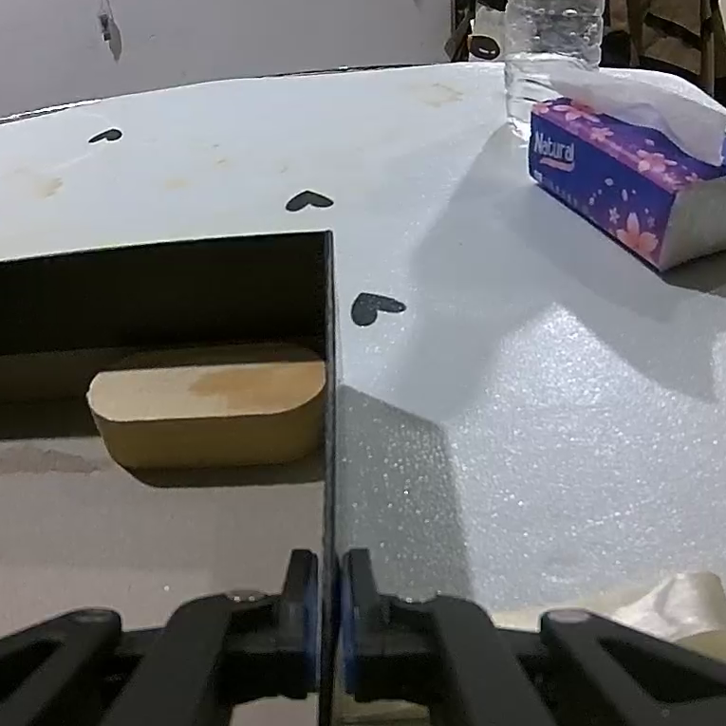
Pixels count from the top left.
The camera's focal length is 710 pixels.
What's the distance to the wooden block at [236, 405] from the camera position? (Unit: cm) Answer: 23.2 cm
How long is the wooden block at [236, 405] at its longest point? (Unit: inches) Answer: 3.1 in
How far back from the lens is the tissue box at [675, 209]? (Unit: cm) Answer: 29.2 cm
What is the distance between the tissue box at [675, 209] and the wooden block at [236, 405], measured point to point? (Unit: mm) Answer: 217 mm
